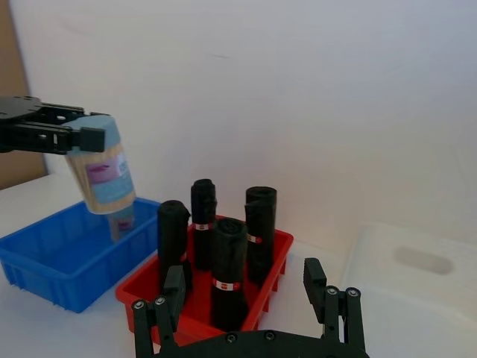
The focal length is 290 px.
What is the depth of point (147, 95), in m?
0.65
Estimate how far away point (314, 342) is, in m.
0.11
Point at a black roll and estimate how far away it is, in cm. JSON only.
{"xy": [229, 309], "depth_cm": 36.2}
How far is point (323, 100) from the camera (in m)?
0.49
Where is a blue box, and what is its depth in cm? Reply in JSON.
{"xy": [63, 259], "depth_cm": 52.4}
